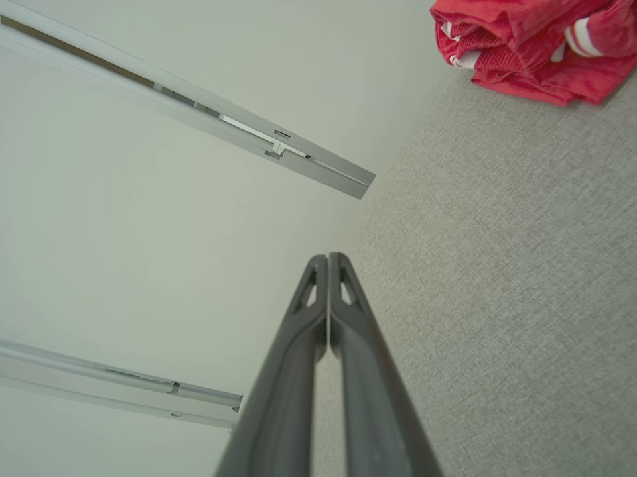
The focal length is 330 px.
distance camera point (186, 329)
1.067 m

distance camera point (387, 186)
0.397 m

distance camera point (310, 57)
0.629 m

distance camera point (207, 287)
0.967 m

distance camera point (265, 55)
0.626 m

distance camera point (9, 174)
0.756 m

